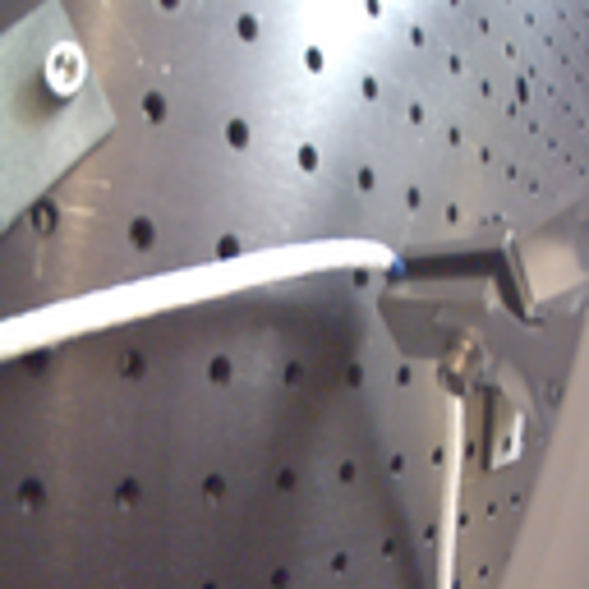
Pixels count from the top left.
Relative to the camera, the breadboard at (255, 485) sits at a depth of 13.7 centimetres.
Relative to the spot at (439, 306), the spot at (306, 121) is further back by 3.0 centimetres.
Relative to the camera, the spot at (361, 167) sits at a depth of 16.0 centimetres.
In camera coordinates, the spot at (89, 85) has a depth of 10.3 centimetres.
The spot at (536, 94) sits 24.0 centimetres from the camera.
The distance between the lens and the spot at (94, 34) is 10.6 centimetres.
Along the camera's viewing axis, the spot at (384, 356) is 16.8 centimetres out.
